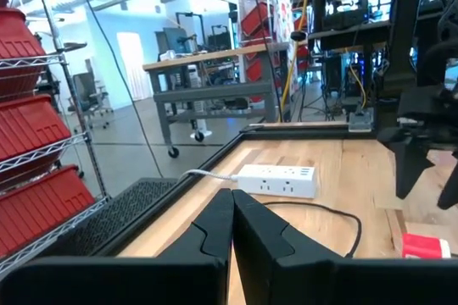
<question>To drag the small red charger block at column 422, row 246 toward the middle of the image, which side of it do you hold, left or right?</question>
<answer>left</answer>
<question>To keep the small red charger block at column 422, row 246 in view, which half of the photo should you cover, the left or right?</question>
<answer>left</answer>
